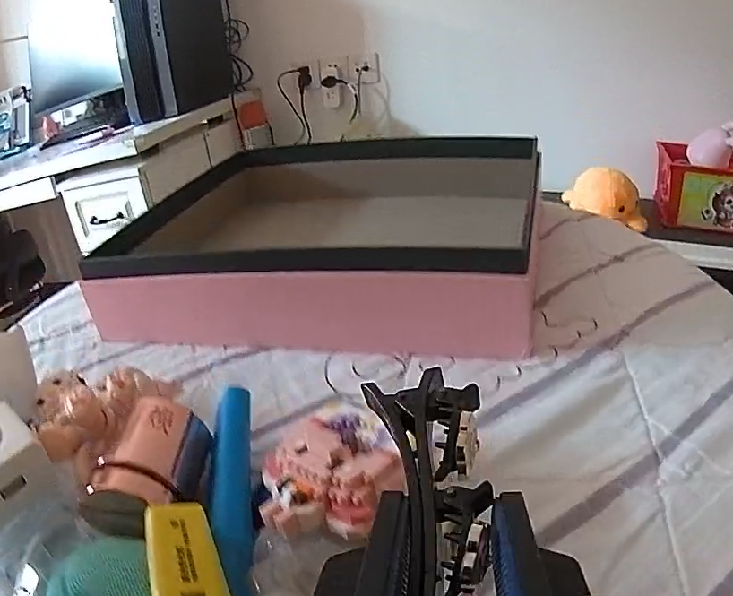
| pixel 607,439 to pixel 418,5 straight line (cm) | 136.3 |
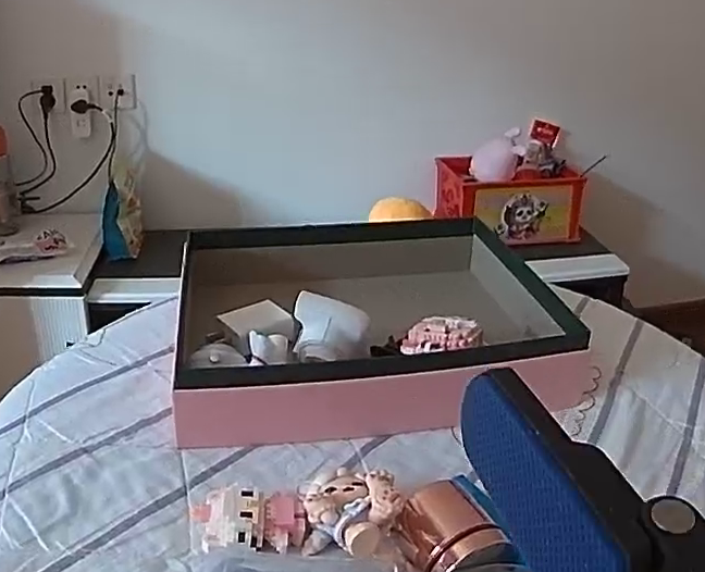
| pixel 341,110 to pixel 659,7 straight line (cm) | 96.3 |
